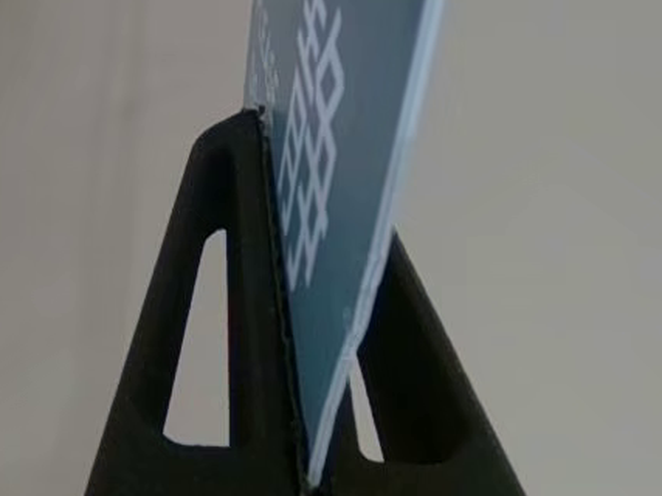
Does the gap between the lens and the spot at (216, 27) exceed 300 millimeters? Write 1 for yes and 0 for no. 0
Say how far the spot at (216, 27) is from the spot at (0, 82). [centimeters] 6.2 centimeters.
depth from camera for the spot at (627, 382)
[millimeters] 319 millimeters.
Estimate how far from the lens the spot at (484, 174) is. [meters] 0.263 meters.
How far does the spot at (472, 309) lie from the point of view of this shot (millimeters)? 300 millimeters.
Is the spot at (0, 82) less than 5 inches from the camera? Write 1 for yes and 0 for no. 0
